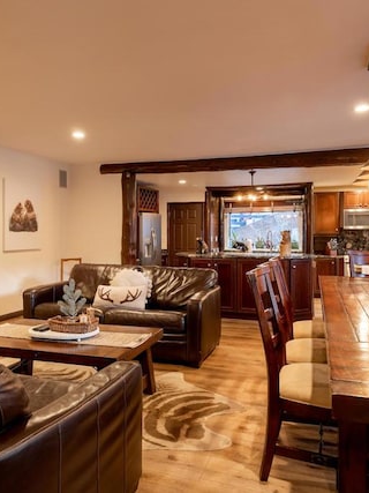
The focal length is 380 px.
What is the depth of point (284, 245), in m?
5.656
